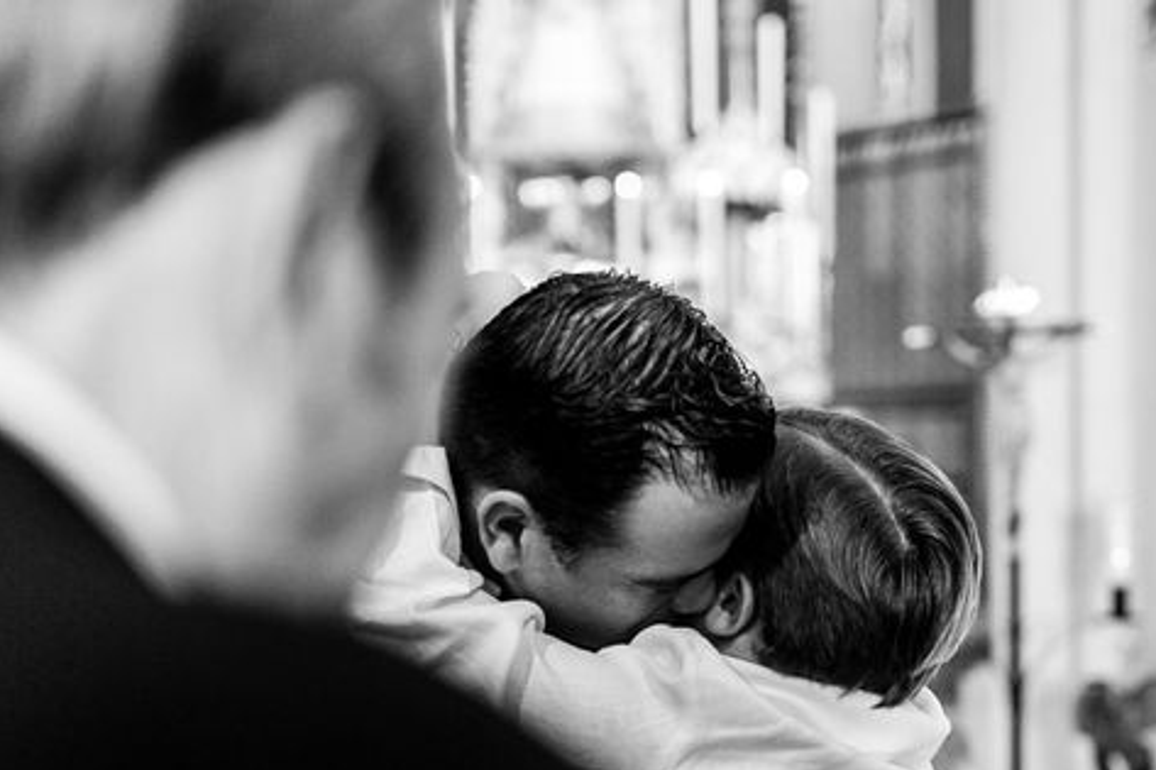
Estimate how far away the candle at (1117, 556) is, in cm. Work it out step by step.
Edges: (1120, 503), (1118, 622)
True span ≈ 34.1 cm
Apparent span = √((1120 − 1118)² + (622 − 503)²) = 119 px
Focal length ≈ 1910 px
Distance = focal length × true span ÷ apparent span = 1910 × 34.1 ÷ 119 = 547.3 cm
